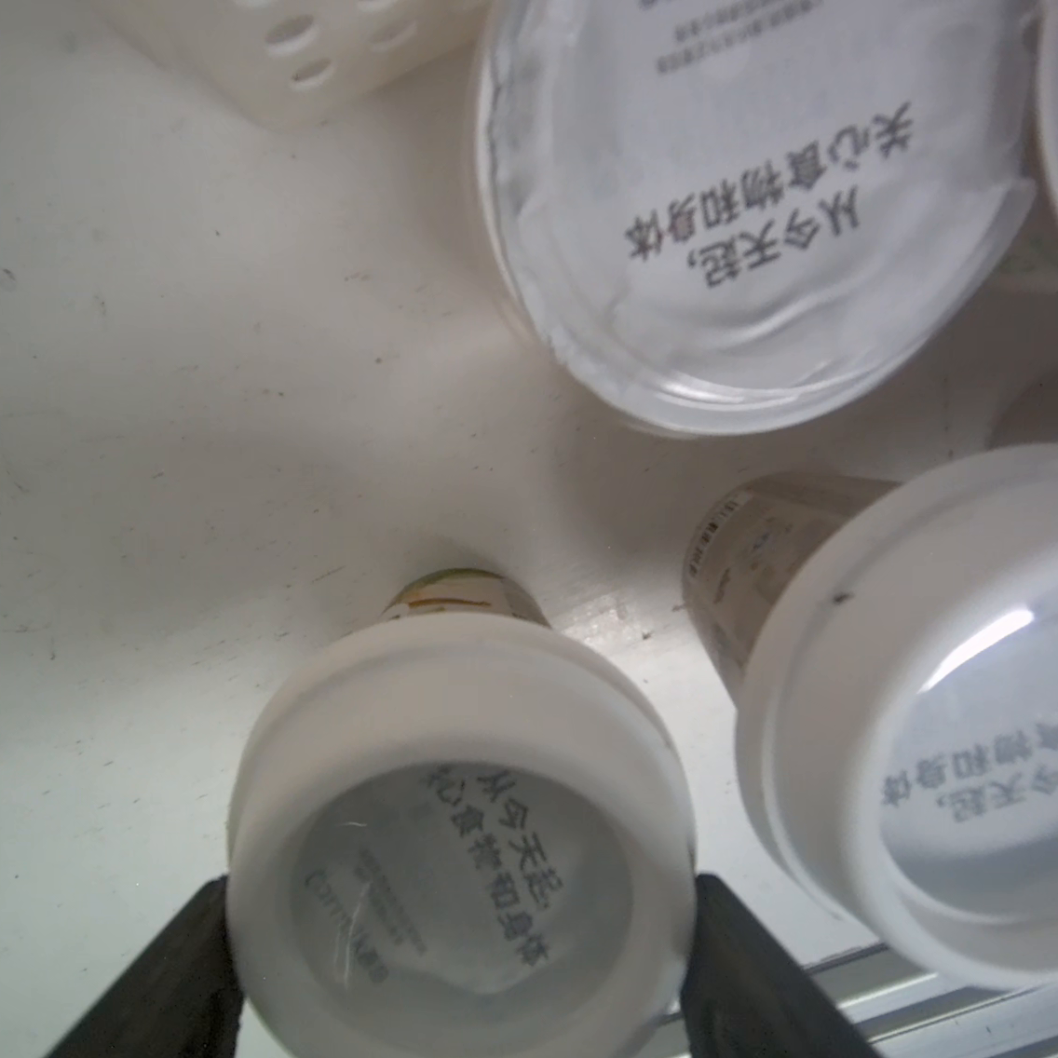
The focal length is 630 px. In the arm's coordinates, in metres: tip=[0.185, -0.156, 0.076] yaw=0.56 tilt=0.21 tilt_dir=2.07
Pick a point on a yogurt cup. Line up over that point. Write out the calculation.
Yogurt cup: pixel (1039, 692)
Where the gripper would land: (467, 905)
Gap right in the picture ≈ 0.081 m
Gap up in the picture ≈ 0.032 m
Picture right, in the arm's axes = (cos(yaw), sin(yaw)) = (cos(0.56), sin(0.56)) = (0.847, 0.531)
Picture up, in the arm's axes = (-sin(yaw), cos(yaw)) = (-0.531, 0.847)
Move = gap right × picture right + gap up × picture up = 0.081 × (0.847, 0.531) + 0.032 × (-0.531, 0.847) = (0.052, 0.070) m
Target = tip + move = (0.185, -0.156) + (0.052, 0.070) = (0.237, -0.086) m
Distance to move = √(0.052² + 0.070²) = 0.087 m
Already lined up (within 0.02 m)? 0.087 ≥ 0.02, so no
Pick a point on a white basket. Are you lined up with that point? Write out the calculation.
White basket: pixel (294, 56)
Where the gripper would land: (467, 905)
Gap right in the picture ≈ -0.025 m
Gap up in the picture ≈ 0.117 m
Picture right, in the arm's axes = (cos(yaw), sin(yaw)) = (cos(0.56), sin(0.56)) = (0.847, 0.531)
Picture up, in the arm's axes = (-sin(yaw), cos(yaw)) = (-0.531, 0.847)
Move = gap right × picture right + gap up × picture up = -0.025 × (0.847, 0.531) + 0.117 × (-0.531, 0.847) = (-0.083, 0.086) m
Target = tip + move = (0.185, -0.156) + (-0.083, 0.086) = (0.102, -0.070) m
Distance to move = √((-0.083)² + 0.086²) = 0.120 m
Lined up (within 0.02 m)? 0.120 ≥ 0.02, so no
